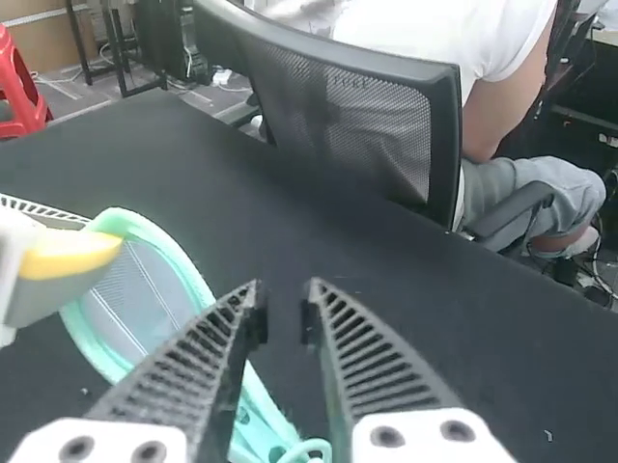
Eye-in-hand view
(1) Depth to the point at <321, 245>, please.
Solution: ~476mm.
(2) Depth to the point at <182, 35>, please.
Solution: ~2041mm.
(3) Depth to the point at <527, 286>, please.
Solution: ~442mm.
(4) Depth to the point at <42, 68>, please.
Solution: ~2212mm.
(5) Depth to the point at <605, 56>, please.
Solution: ~1080mm.
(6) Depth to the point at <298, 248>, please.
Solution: ~471mm.
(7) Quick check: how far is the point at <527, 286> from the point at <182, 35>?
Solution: ~2017mm.
